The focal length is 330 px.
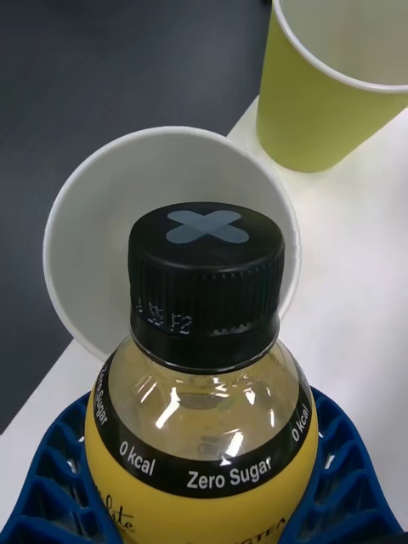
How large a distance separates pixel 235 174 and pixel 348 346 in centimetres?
31.9

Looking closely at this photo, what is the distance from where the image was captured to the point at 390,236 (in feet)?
1.668

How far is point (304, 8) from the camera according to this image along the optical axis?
406 mm

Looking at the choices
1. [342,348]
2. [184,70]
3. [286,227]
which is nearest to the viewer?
[286,227]

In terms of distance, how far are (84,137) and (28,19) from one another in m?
0.555

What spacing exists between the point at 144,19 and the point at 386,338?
1344 millimetres

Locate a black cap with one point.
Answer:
(206, 269)

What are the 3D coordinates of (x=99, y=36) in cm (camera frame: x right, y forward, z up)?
(-38.0, 122.6, 87.8)

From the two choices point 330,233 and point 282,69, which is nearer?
point 282,69

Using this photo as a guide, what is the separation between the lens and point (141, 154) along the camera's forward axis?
11.93 inches

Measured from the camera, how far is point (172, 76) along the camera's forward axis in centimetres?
115.0

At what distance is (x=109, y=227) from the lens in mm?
352

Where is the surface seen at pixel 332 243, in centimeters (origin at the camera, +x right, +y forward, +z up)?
(19.8, 50.6, 4.6)

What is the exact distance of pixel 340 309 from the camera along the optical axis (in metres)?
0.492

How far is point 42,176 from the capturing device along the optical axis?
3.911 feet

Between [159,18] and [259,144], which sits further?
[159,18]

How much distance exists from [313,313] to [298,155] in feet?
0.747

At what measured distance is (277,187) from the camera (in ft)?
0.903
